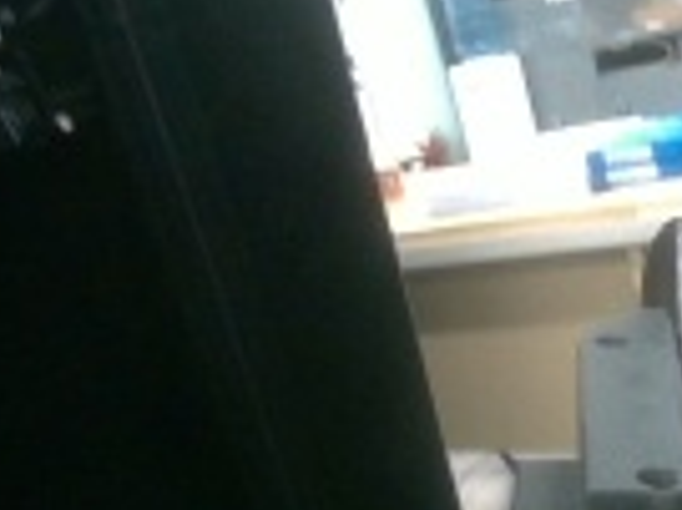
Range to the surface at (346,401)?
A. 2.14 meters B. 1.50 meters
B
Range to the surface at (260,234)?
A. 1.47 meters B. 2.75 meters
A
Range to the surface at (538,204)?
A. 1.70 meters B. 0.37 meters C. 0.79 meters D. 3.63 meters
A
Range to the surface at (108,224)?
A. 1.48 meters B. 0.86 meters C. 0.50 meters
A
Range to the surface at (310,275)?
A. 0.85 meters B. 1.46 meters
B
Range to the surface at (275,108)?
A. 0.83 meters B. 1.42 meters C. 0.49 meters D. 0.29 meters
B
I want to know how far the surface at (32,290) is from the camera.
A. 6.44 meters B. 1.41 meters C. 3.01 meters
B
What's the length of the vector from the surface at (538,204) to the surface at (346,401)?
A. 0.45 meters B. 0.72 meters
A
